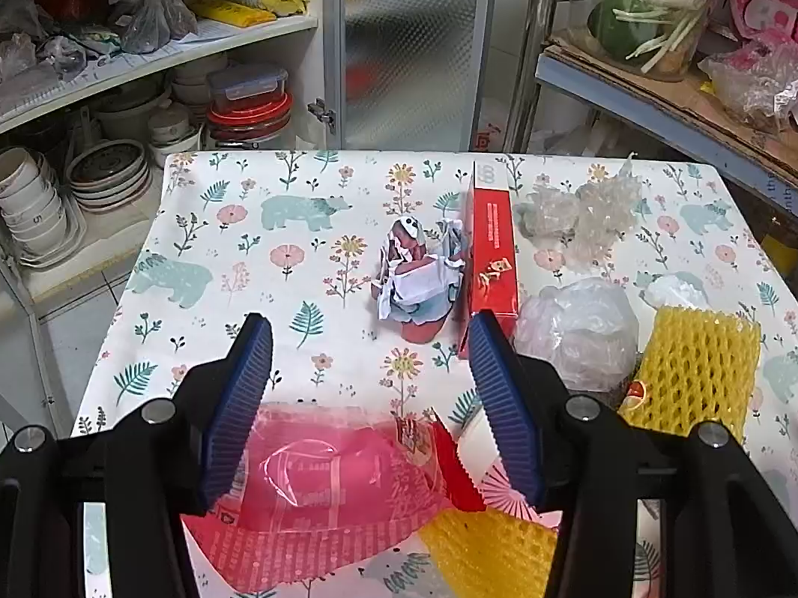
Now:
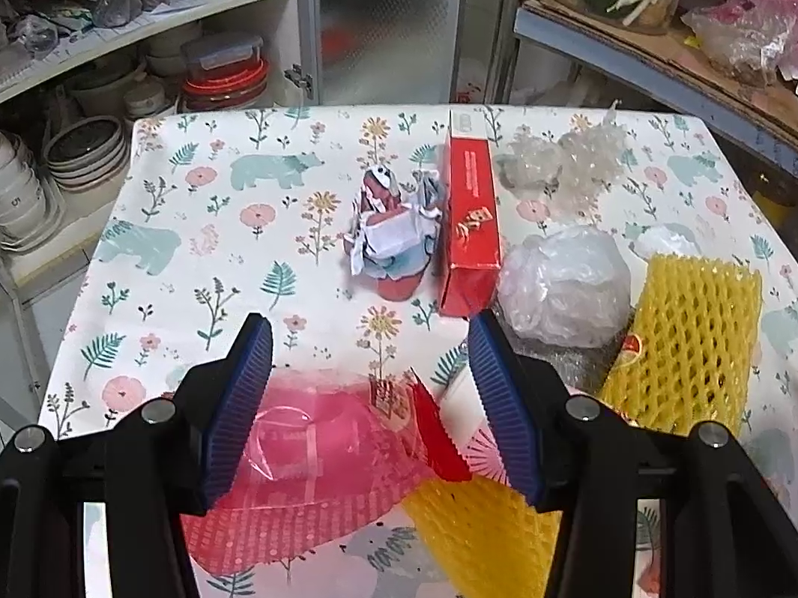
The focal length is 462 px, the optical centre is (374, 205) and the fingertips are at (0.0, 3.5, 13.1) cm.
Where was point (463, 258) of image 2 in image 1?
[483, 306]
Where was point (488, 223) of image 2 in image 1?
[507, 273]
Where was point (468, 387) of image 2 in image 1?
[482, 423]
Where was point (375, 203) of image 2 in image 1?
[403, 252]
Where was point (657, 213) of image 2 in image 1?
[668, 262]
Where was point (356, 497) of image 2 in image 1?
[377, 525]
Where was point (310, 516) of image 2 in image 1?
[333, 541]
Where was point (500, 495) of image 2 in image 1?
[510, 526]
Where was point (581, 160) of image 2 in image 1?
[597, 212]
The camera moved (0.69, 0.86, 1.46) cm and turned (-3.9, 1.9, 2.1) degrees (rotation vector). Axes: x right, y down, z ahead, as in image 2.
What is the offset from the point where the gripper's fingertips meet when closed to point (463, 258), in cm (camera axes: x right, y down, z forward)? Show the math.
In image 1: (483, 306)
Lens distortion: too large to triangulate
Depth ≈ 20.8 cm
Right of the camera = (x − centre x) × depth / focal length = (463 − 374) × 20.8 / 462 = 4.0 cm
Down from the camera = (y − centre y) × depth / focal length = (258 − 205) × 20.8 / 462 = 2.4 cm
Offset = (right, down, depth) − fingertips = (4.0, 2.4, 20.8) − (0.0, 3.5, 13.1) = (4.0, -1.1, 7.7) cm
Between the fingers? no
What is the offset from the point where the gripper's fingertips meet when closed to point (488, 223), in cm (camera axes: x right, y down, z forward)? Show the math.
In image 1: (507, 273)
Lens distortion: too large to triangulate
Depth ≈ 22.4 cm
Right of the camera = (x − centre x) × depth / focal length = (488 − 374) × 22.4 / 462 = 5.5 cm
Down from the camera = (y − centre y) × depth / focal length = (223 − 205) × 22.4 / 462 = 0.9 cm
Offset = (right, down, depth) − fingertips = (5.5, 0.9, 22.4) − (0.0, 3.5, 13.1) = (5.5, -2.6, 9.3) cm
Between the fingers? no
